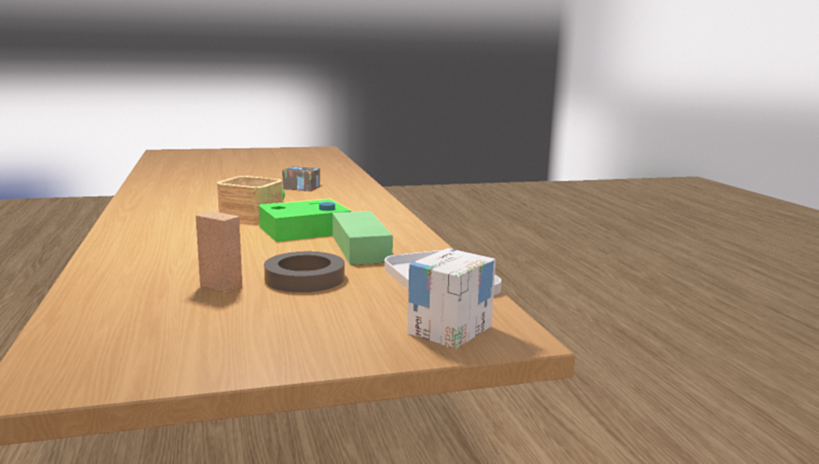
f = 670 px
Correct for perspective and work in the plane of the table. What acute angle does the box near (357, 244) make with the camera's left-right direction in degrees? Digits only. 74
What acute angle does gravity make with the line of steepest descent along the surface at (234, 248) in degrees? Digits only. 0
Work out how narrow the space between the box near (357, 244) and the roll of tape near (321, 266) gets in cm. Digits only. 3.1
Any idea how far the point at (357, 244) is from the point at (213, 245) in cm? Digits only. 22.5
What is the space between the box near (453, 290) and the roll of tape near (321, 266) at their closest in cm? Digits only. 17.3
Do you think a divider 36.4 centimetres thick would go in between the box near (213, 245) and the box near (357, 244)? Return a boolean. False
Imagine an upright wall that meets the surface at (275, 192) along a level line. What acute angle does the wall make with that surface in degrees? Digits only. 0
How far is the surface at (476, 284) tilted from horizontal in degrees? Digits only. 90
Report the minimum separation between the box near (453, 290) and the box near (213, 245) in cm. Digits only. 27.0
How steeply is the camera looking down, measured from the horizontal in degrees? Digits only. 15
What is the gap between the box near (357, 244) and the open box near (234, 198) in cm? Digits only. 15.4
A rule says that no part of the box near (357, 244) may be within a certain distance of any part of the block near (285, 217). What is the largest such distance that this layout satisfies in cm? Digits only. 1.0
